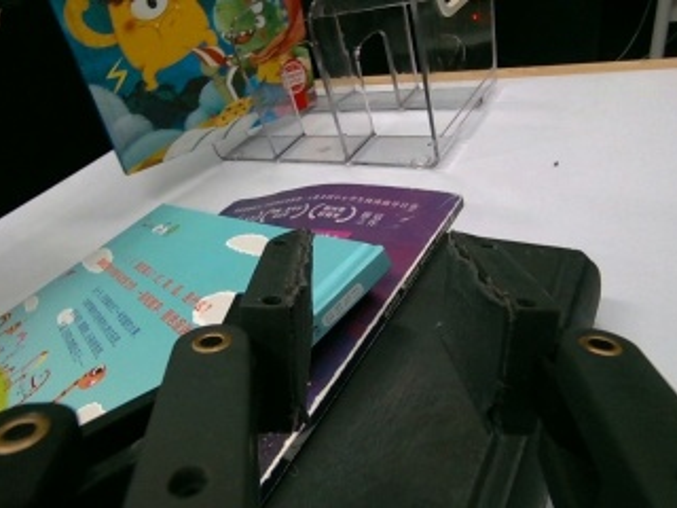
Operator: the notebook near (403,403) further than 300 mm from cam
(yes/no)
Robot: no
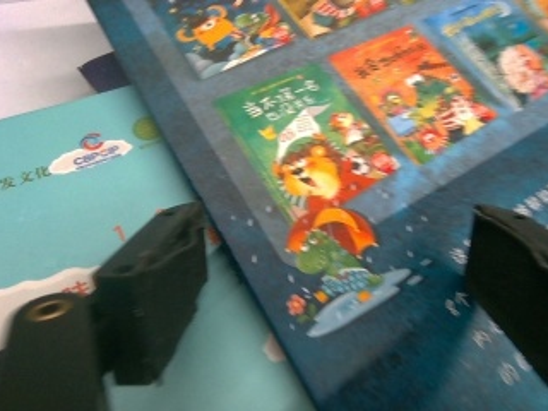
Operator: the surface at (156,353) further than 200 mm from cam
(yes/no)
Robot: no
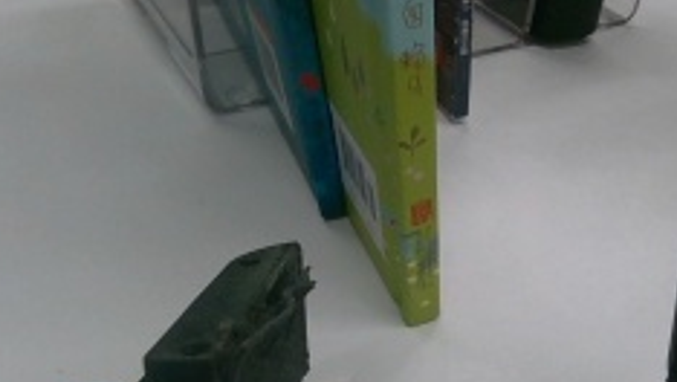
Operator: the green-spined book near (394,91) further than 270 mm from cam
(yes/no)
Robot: no
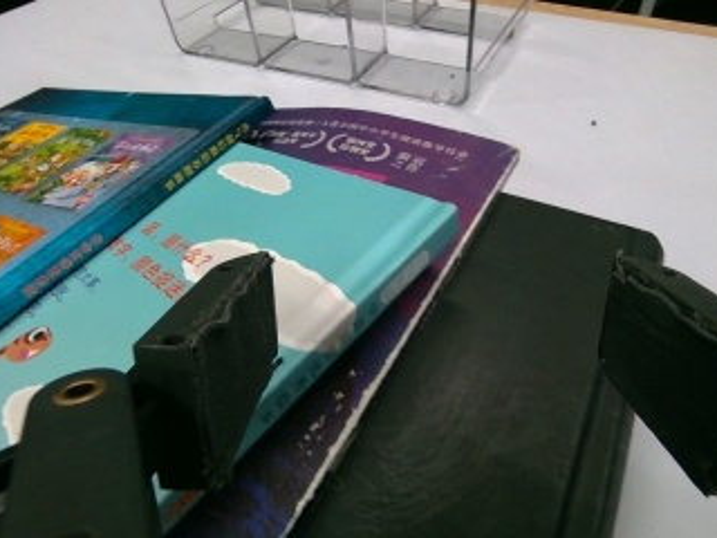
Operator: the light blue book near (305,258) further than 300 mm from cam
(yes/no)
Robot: no
